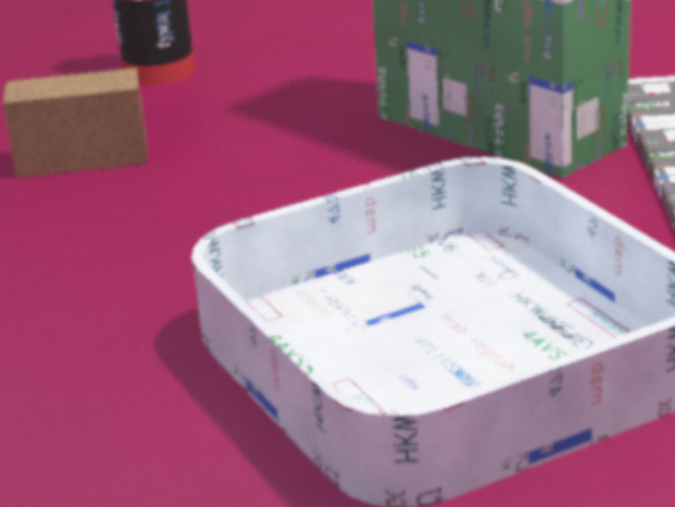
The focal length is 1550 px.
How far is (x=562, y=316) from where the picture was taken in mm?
787

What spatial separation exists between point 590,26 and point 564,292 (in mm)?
187

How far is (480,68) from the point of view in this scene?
956mm

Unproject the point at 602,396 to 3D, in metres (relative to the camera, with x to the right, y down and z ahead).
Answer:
(0.117, 0.063, 0.682)

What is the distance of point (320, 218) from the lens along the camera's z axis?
0.826 meters

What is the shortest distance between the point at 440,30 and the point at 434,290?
21.9 centimetres

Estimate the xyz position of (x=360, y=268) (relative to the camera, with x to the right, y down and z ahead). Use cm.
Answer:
(1.3, 0.8, 84.7)

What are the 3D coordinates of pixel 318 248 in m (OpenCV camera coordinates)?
(-0.010, -0.003, 0.832)

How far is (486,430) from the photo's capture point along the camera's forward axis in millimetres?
656

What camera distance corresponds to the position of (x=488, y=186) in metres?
0.860

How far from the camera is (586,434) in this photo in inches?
27.05

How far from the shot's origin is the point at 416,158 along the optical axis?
38.56 inches

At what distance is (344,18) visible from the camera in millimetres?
1225

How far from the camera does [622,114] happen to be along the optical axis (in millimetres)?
962
